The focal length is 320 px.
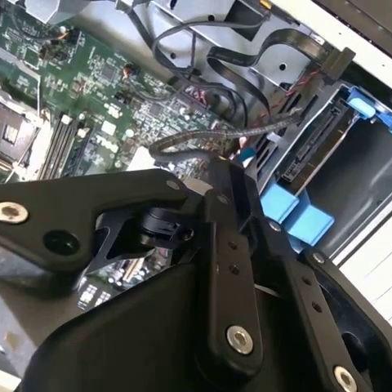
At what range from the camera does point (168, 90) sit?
1.087ft

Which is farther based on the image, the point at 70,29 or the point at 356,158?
the point at 70,29

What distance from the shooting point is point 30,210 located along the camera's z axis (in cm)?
7.5

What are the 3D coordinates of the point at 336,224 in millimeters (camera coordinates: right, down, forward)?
(107, 22, 240)

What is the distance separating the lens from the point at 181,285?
0.082 meters

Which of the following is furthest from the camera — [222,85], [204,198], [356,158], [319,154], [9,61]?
[9,61]

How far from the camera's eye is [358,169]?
0.833 feet

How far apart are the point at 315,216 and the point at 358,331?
0.427 ft

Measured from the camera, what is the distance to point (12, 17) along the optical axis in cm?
32.8

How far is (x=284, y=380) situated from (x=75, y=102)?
35.3cm

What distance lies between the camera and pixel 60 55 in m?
0.336

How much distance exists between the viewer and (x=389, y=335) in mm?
88

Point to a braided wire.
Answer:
(205, 133)

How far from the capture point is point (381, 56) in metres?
0.157

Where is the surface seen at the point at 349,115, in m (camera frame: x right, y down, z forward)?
(0.093, -0.049, 0.189)

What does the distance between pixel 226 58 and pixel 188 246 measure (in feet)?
0.424

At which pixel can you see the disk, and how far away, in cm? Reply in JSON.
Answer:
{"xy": [316, 155], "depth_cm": 20.3}

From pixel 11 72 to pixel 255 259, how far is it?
35.7cm

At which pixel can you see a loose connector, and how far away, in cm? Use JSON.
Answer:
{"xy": [336, 62], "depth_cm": 13.3}

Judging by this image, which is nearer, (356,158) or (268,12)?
(268,12)
